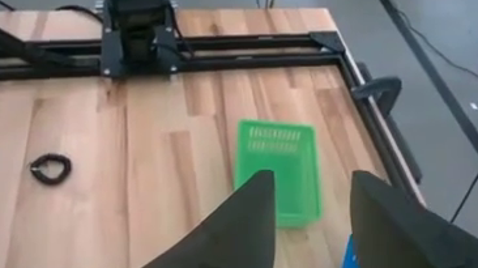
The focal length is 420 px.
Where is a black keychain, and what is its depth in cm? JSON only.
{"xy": [48, 158], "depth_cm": 58.9}
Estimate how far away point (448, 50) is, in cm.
241.3
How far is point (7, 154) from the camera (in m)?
0.588
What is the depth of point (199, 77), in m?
0.747
